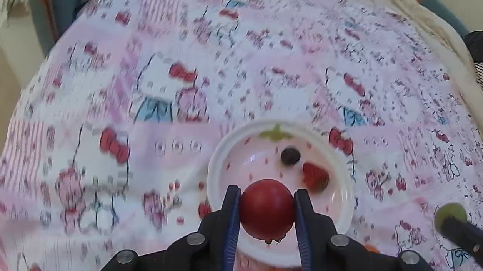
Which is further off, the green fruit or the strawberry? strawberry
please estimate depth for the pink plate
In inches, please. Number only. 12.4
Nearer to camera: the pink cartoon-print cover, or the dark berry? pink cartoon-print cover
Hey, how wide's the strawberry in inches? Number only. 1.5
